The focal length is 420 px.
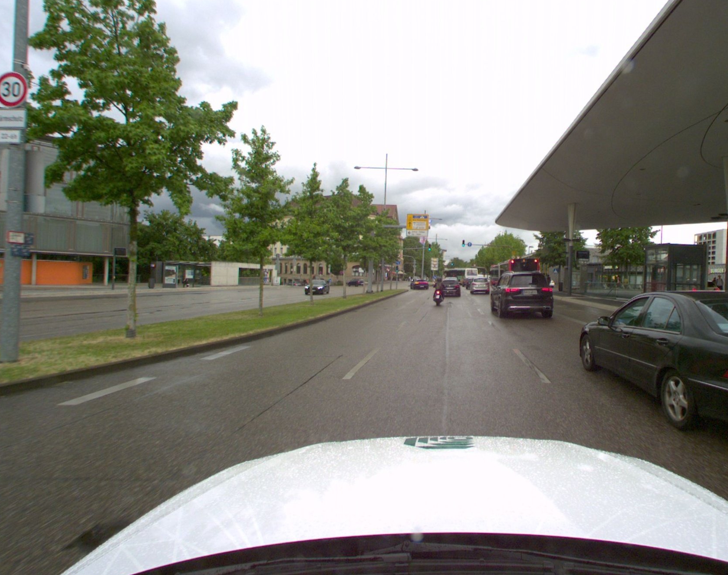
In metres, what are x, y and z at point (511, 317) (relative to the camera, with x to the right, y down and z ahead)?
(5.67, 1.15, 15.36)

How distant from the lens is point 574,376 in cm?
608

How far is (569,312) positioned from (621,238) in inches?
1709

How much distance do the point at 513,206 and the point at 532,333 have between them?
90.9 ft

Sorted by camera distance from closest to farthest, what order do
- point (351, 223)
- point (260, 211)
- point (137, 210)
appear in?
point (137, 210) < point (260, 211) < point (351, 223)

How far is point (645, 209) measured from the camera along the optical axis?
3036 cm

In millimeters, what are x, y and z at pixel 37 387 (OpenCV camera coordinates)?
(-4523, 1385, 6892)

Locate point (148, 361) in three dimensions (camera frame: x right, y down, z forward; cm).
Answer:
(-382, 133, 852)

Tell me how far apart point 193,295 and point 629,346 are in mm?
39810

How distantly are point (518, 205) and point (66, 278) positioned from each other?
4397 centimetres

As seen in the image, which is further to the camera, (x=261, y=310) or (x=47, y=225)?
(x=47, y=225)

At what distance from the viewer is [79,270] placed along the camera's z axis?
4801 cm

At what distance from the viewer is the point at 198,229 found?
63237mm

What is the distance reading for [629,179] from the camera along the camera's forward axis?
2199 cm

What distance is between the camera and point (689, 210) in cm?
2947

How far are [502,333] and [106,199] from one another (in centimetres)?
1004

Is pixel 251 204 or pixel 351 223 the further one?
pixel 351 223

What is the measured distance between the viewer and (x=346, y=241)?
27953 millimetres

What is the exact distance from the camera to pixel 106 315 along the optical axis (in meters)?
19.7

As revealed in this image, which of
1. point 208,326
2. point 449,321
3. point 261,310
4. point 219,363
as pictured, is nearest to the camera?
point 219,363

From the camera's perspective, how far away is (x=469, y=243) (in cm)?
5410

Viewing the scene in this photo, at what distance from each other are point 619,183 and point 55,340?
86.8ft

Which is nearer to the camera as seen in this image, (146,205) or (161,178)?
(161,178)
